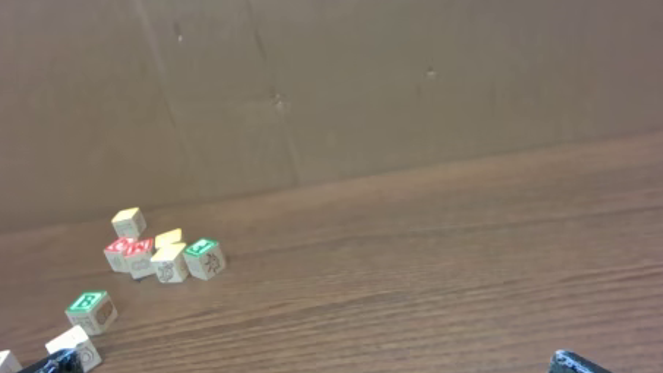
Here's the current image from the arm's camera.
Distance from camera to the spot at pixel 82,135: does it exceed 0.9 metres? no
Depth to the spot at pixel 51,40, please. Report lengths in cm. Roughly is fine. 61 centimetres
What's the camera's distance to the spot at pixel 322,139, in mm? 617 millimetres
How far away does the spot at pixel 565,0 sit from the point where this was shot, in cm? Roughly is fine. 51 centimetres
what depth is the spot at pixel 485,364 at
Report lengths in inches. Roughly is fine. 12 inches
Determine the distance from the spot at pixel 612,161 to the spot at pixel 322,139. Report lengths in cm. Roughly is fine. 33 centimetres
